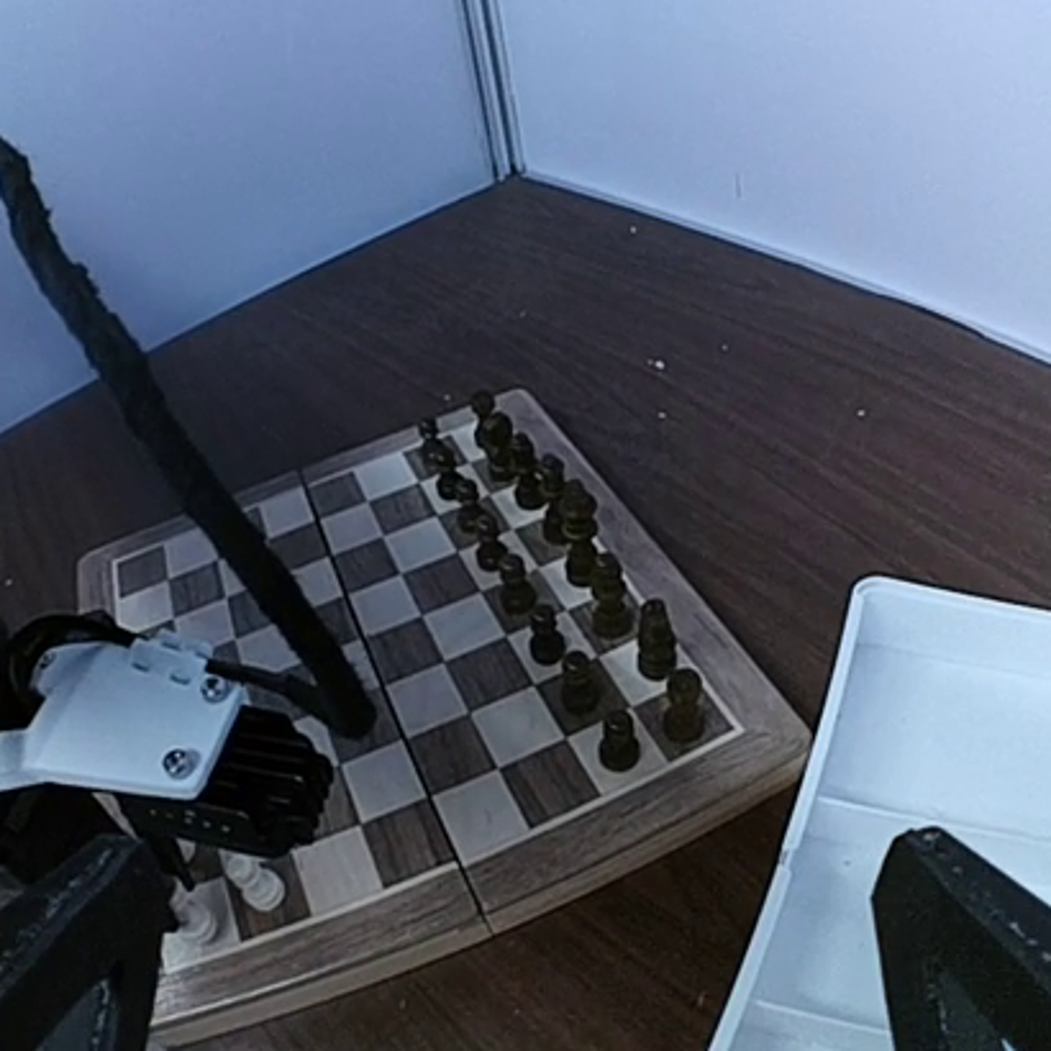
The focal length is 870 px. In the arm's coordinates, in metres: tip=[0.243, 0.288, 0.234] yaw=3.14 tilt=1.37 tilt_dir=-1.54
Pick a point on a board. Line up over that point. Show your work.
Board: at (475, 813)
Spot straight below the gripper: below the image
Gap right in the image: about -0.045 m
Gap up in the image: about 0.125 m
Image right, in the arm's axes = (cos(yaw), sin(yaw)) = (cos(3.14), sin(3.14)) = (-1.000, 0.002)
Image up, in the arm's axes = (-sin(yaw), cos(yaw)) = (-0.002, -1.000)
Move = gap right * image right + gap up * image up = -0.045 * (-1.000, 0.002) + 0.125 * (-0.002, -1.000) = (0.045, -0.125) m
Goal = tip + move = (0.243, 0.288) + (0.045, -0.125) = (0.288, 0.163) m
Distance to move = sqrt(0.045^2 + (-0.125)^2) = 0.133 m
Lined up before the move (within 0.02 m)? 0.133 >= 0.02, so no
